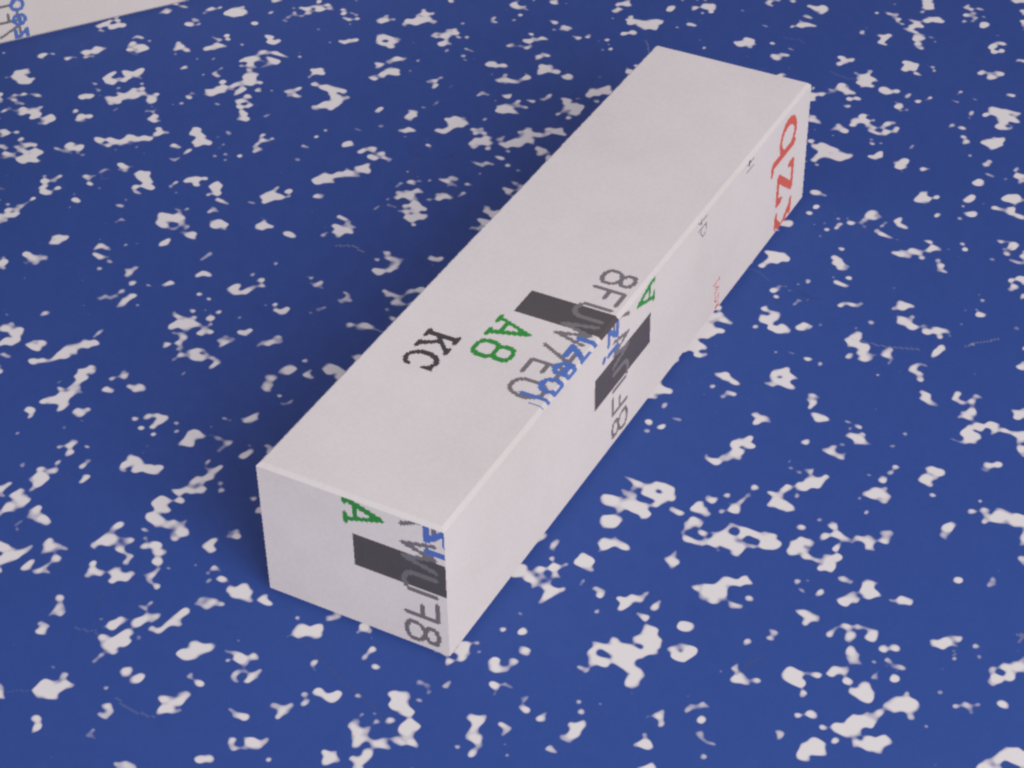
Query: Need depth of the box seen at column 531, row 351 from the camera. I need it in m. Answer in a sentence.
Result: Along the camera's viewing axis, the box seen at column 531, row 351 is 0.445 metres out.
Query: Measure how far the box seen at column 531, row 351 and the surface at column 576, row 357 are from each other. I need it in m. Answer in a sentence.
Result: The surface at column 576, row 357 lies at a distance from the box seen at column 531, row 351 of about 0.010 metres.
Query: Is the surface at column 443, row 589 nearer to the camera than the surface at column 372, row 337, or the other way round? Answer in a sentence.
Result: Measured from the camera, the closer of the surface at column 372, row 337 and the surface at column 443, row 589 is the surface at column 443, row 589.
Query: Work out whether the surface at column 404, row 290 or the surface at column 576, row 357 is the more distant one. Answer in a sentence.
Result: Seen from the camera, of the surface at column 404, row 290 and the surface at column 576, row 357 the further one is the surface at column 404, row 290.
Query: Measure the surface at column 419, row 521 to the surface at column 354, row 499, straight line. I need it in m. Answer in a sentence.
Result: The surface at column 354, row 499 lies at a distance from the surface at column 419, row 521 of about 0.014 metres.
Query: checking depth order, the surface at column 419, row 521 or the surface at column 637, row 334 nearer the camera? Answer in a sentence.
Result: Between the surface at column 419, row 521 and the surface at column 637, row 334, the lens is nearest to the surface at column 419, row 521.
Query: The surface at column 372, row 337 is how far from the surface at column 637, row 334, in m? Answer in a sentence.
Result: The 3D distance between the surface at column 637, row 334 and the surface at column 372, row 337 comes to 0.072 metres.
